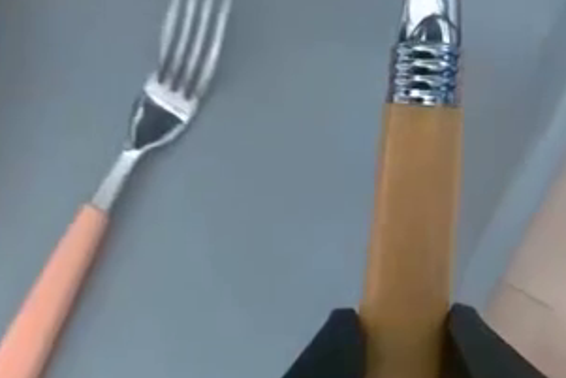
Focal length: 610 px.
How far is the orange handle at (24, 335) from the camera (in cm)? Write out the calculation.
Real size ≈ 1.8 cm
Edges: (10, 327), (50, 351)
Apparent size = √((50 - 10)² + (351 - 327)²) = 47 px
Depth = focal length × real size / apparent size = 610 × 1.8 / 47 = 23.4 cm
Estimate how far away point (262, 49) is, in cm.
21.8
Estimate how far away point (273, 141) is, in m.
0.22
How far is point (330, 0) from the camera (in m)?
0.21
